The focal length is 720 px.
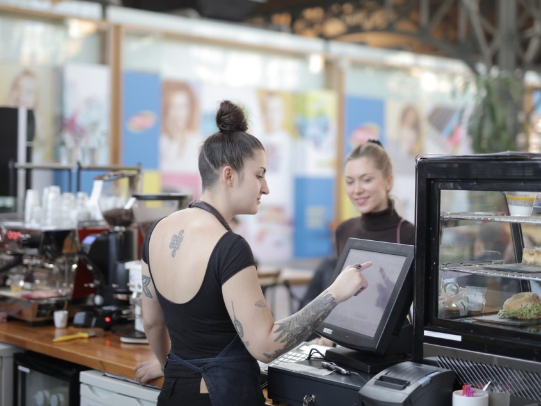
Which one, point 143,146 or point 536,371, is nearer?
point 536,371

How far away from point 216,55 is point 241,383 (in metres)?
7.32

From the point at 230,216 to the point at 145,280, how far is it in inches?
18.2

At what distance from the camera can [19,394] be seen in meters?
3.62

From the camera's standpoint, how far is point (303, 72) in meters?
10.1

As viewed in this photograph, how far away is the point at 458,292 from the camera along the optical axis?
7.71 ft

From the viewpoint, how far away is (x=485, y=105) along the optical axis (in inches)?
292

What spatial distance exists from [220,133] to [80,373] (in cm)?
148

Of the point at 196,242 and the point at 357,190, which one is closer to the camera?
the point at 196,242

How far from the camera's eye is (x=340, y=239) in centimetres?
381

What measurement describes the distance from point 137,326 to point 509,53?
624cm

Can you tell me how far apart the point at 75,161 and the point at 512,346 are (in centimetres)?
360

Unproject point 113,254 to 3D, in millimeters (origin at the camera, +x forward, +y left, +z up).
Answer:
(3704, 805, -264)

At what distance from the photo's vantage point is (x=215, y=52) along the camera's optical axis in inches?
360

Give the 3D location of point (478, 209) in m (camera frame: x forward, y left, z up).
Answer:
(2.45, -0.71, -0.02)

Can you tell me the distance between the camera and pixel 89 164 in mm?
4566

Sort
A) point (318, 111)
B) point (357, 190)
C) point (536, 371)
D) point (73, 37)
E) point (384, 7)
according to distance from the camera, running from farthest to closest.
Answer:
point (384, 7)
point (318, 111)
point (73, 37)
point (357, 190)
point (536, 371)

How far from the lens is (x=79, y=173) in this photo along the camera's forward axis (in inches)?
169

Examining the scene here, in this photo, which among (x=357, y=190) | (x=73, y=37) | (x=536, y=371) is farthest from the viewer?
(x=73, y=37)

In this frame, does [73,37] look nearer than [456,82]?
Yes

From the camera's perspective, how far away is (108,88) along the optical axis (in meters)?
7.93

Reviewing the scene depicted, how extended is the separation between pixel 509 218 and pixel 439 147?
9194mm

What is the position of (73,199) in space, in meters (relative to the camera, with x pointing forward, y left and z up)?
(4.10, 1.11, 0.02)
